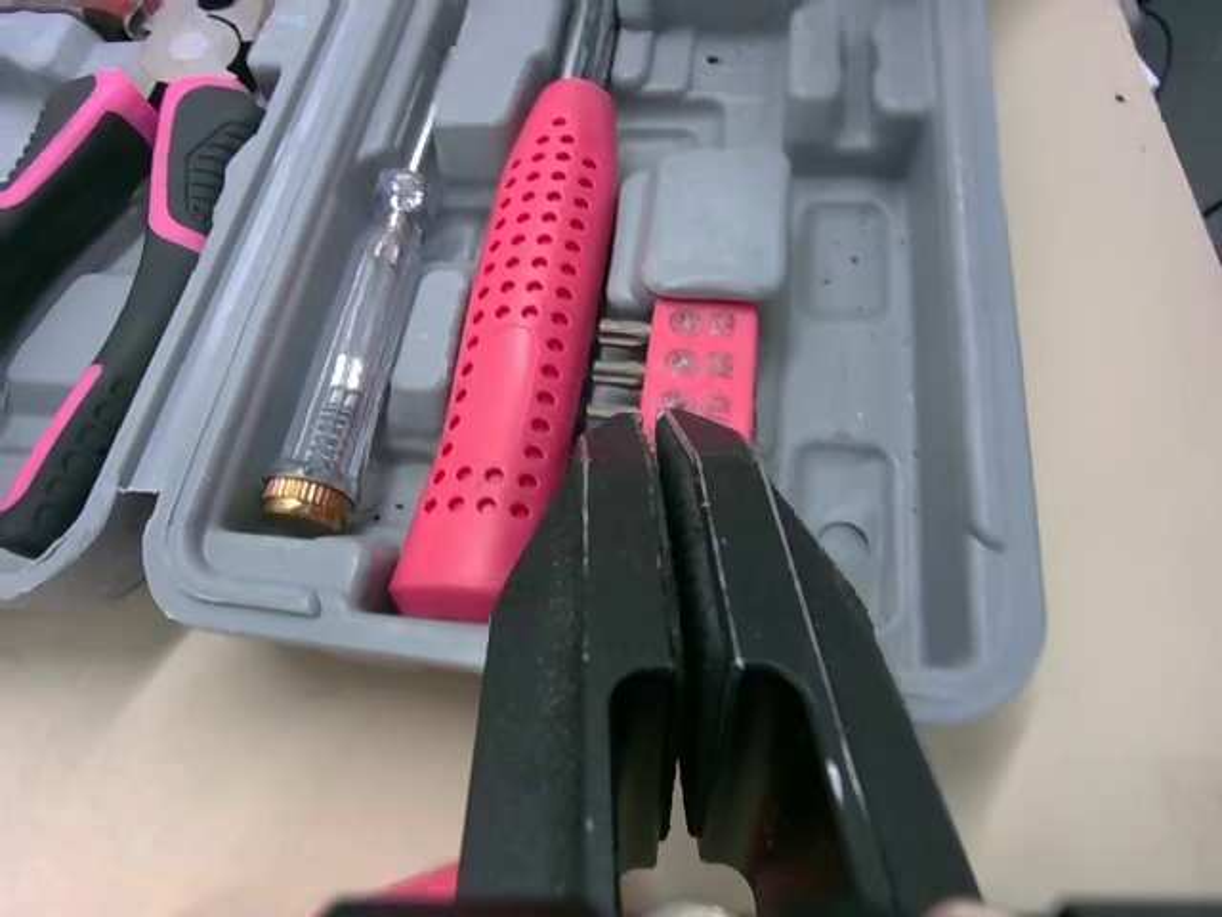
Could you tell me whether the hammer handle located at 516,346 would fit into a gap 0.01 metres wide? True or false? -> false
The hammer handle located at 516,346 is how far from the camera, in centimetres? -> 11.5 centimetres
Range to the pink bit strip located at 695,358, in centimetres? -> 11.3 centimetres
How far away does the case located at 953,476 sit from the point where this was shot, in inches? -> 4.0 inches
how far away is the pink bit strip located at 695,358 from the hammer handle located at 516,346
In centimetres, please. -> 2.7 centimetres
